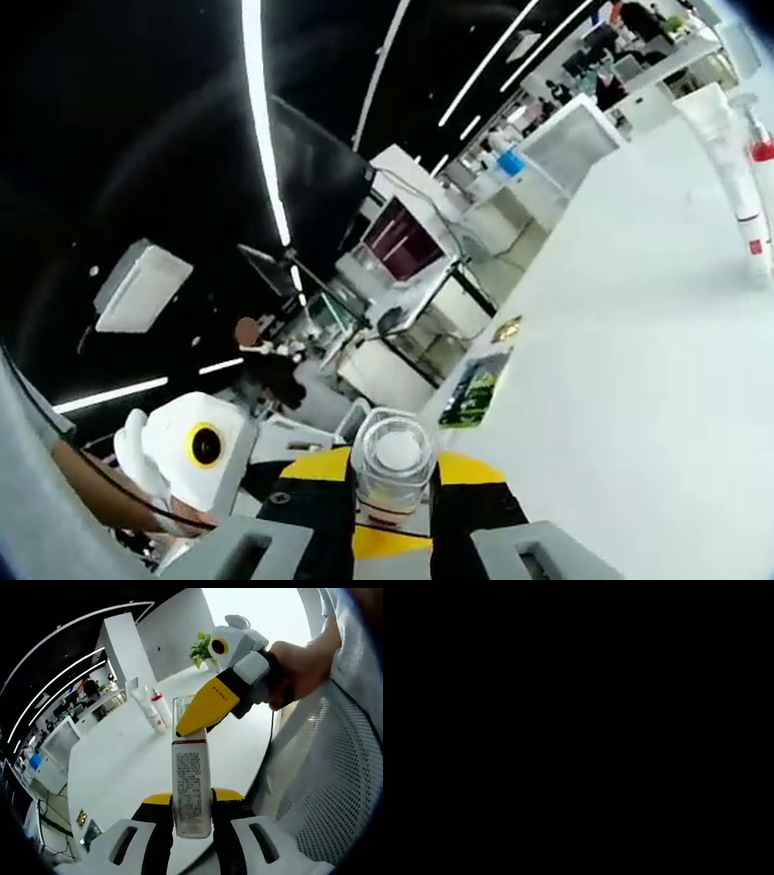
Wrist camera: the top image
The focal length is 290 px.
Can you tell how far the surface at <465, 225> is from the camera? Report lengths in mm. about 3834 millimeters
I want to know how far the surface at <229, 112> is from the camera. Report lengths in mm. about 1834 millimeters
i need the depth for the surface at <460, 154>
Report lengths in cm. about 541.9 centimeters
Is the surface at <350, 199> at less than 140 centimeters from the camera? yes
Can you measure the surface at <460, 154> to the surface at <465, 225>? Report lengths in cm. about 249.9 centimeters
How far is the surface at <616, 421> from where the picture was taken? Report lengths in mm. about 188 millimeters
